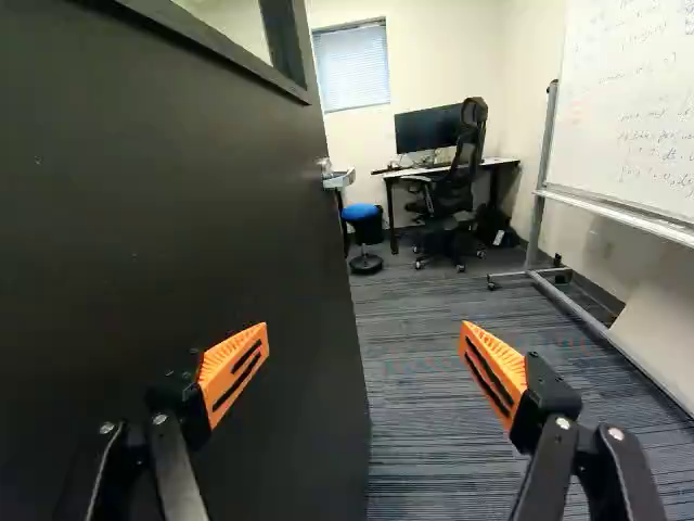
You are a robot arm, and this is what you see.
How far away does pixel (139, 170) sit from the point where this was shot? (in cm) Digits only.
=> 15.9
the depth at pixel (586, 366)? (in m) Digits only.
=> 1.189
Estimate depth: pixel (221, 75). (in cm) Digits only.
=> 24.3
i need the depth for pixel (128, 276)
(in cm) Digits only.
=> 15.0
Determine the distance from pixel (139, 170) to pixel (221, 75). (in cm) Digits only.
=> 14.9
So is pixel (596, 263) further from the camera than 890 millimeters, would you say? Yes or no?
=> Yes
